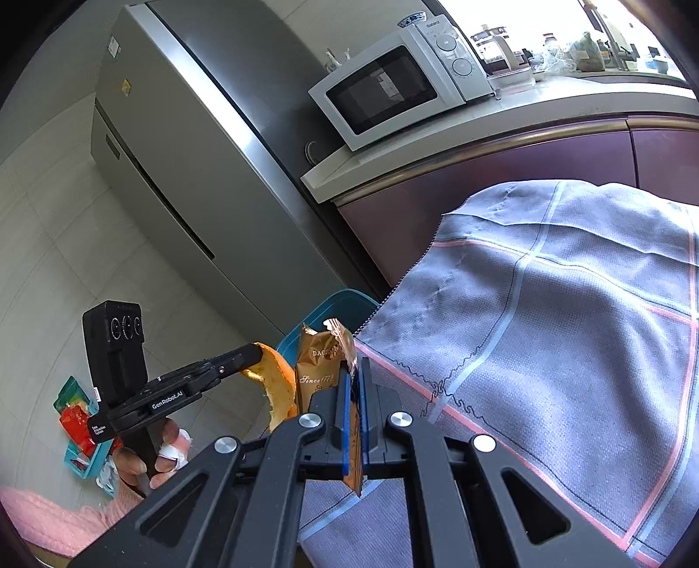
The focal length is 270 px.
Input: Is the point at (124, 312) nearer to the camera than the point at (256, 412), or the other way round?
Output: The point at (124, 312).
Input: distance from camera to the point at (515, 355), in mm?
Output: Roughly 156 millimeters.
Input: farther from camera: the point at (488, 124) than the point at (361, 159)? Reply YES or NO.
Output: NO.
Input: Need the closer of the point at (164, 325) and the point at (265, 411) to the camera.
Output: The point at (164, 325).
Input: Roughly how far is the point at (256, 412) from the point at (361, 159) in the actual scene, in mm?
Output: Roughly 1482 millimeters.
